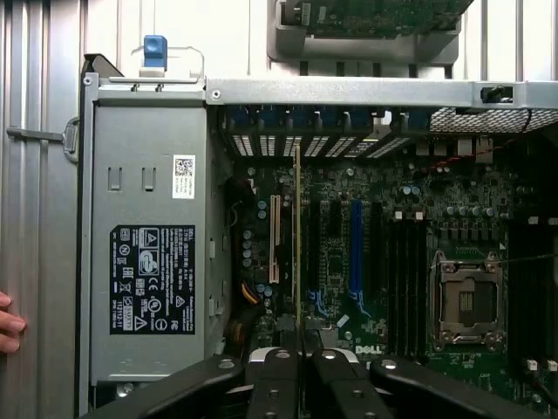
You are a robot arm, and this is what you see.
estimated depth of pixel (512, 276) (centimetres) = 34.9
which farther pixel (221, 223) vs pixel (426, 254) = pixel (426, 254)
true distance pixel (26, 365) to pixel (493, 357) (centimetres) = 48.6
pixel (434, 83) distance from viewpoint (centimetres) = 20.0
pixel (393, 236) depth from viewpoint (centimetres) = 34.7
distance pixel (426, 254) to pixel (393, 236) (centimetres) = 3.8
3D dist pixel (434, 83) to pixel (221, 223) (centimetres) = 17.6
